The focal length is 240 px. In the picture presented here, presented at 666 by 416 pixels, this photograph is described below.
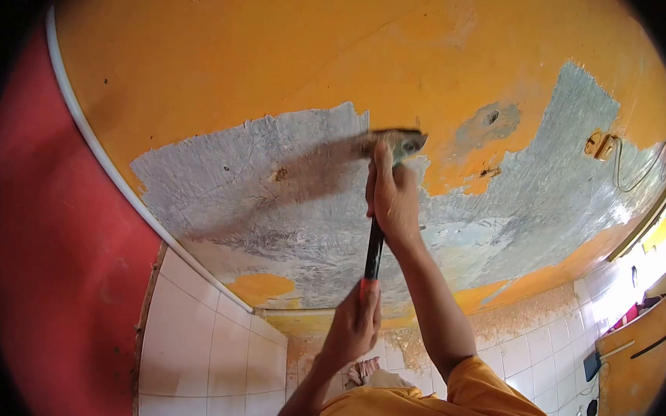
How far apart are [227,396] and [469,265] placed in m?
0.984

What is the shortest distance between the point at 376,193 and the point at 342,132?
0.340ft

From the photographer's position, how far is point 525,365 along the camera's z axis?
1017 millimetres

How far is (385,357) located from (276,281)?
3.609ft

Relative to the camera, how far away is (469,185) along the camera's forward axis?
1.292 ft

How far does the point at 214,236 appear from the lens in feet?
1.650

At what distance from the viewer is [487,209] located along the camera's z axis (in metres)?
0.456

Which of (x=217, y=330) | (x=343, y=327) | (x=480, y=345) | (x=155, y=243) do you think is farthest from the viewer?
(x=480, y=345)

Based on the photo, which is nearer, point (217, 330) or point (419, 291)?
point (419, 291)

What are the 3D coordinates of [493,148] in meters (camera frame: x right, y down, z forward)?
(0.273, -0.107, 0.325)

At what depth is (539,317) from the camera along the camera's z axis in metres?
1.232

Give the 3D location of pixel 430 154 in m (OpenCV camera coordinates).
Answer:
(0.152, -0.086, 0.342)

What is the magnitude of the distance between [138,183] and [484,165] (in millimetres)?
663

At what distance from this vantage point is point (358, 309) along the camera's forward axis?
0.954 ft

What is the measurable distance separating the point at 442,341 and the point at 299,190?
0.346 metres

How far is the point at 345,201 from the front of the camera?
432 millimetres

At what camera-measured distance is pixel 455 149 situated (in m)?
0.331

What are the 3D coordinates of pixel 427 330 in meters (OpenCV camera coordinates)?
(0.146, 0.186, 0.305)

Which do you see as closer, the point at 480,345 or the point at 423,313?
the point at 423,313

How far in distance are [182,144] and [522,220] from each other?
31.37 inches

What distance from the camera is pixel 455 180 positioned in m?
0.388

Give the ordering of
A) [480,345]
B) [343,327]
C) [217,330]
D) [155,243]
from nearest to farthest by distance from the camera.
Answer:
[343,327]
[155,243]
[217,330]
[480,345]
